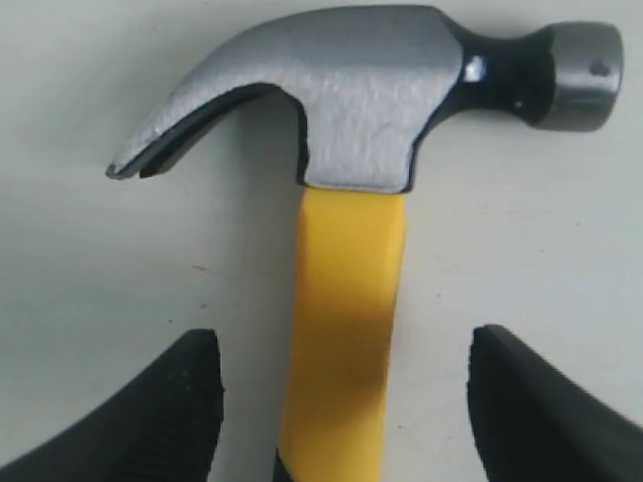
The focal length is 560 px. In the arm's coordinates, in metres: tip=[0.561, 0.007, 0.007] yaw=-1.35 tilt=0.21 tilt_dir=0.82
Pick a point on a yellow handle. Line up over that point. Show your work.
Yellow handle: pixel (342, 338)
Spot straight below the gripper: (348, 363)
Error right in the picture ≈ -0.002 m
Error up in the picture ≈ 0.006 m
Picture right, in the arm's axes = (cos(yaw), sin(yaw)) = (cos(-1.35), sin(-1.35)) = (0.219, -0.976)
Picture up, in the arm's axes = (-sin(yaw), cos(yaw)) = (0.976, 0.219)
Move = error right × picture right + error up × picture up = -0.002 × (0.219, -0.976) + 0.006 × (0.976, 0.219) = (0.005, 0.003) m
Target = tip + move = (0.561, 0.007) + (0.005, 0.003) = (0.566, 0.010) m
Length of the move = √(0.005² + 0.003²) = 0.006 m
Lined up to begin with (within 0.02 m)? 0.006 < 0.02, so yes
